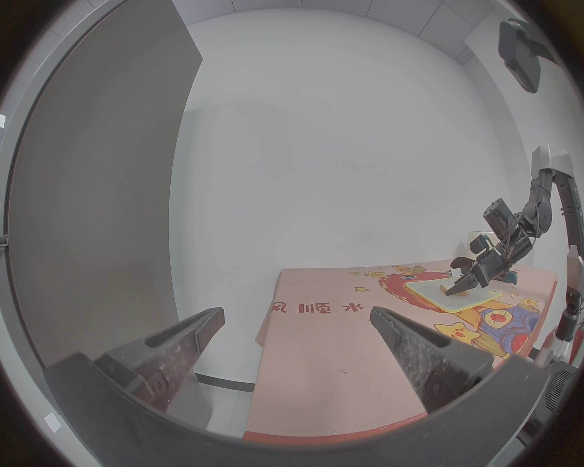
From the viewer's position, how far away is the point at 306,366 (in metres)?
0.162

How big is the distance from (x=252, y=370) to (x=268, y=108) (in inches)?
51.08

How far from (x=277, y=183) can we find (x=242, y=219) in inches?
8.09

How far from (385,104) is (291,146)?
593mm

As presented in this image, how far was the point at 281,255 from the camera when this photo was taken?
0.638 m

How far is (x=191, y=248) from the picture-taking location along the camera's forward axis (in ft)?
2.077

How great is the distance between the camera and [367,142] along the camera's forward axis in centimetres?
63.0

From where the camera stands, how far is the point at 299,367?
0.528 ft

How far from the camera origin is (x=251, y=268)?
0.637 metres

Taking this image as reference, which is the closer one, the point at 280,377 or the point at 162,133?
the point at 280,377

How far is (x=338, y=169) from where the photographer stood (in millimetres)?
635

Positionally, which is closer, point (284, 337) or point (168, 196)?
point (284, 337)

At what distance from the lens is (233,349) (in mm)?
640

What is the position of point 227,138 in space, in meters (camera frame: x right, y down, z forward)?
(-0.292, -0.426, 0.623)

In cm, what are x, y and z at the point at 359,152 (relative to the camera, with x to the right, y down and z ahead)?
(30.6, -36.1, 63.3)

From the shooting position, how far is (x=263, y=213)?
0.635 meters

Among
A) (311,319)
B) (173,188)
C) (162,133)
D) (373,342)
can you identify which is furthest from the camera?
(173,188)

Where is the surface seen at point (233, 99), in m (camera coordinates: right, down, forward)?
(-0.286, -0.663, 0.613)

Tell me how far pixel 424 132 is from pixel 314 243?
0.883 m

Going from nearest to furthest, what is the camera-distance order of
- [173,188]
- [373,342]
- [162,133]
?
[373,342], [162,133], [173,188]

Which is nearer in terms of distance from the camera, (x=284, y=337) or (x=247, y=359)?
(x=284, y=337)

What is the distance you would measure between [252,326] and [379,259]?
64.1 cm

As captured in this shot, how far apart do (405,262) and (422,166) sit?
507 mm
